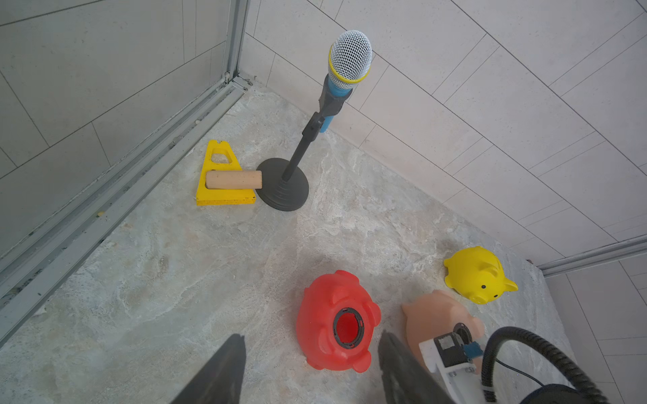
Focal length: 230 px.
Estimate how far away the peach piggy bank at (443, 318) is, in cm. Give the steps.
Actual span: about 10.8 cm
Endpoints: (406, 338), (465, 308)
Apparent span = sqrt((465 - 406)^2 + (338 - 308)^2) = 66 px
Depth = focal length * actual span / apparent span = 230 * 10.8 / 66 = 37.6 cm
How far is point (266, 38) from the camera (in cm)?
53.0
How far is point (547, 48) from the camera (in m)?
0.423
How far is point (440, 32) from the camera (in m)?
0.447
